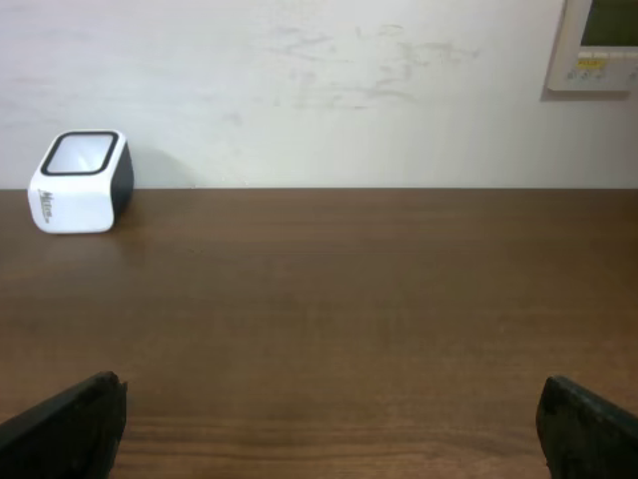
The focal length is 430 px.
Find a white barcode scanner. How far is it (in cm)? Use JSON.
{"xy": [81, 185], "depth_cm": 48.1}
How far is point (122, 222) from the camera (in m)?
0.53
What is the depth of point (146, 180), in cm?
62.8
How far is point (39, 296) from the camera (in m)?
0.40
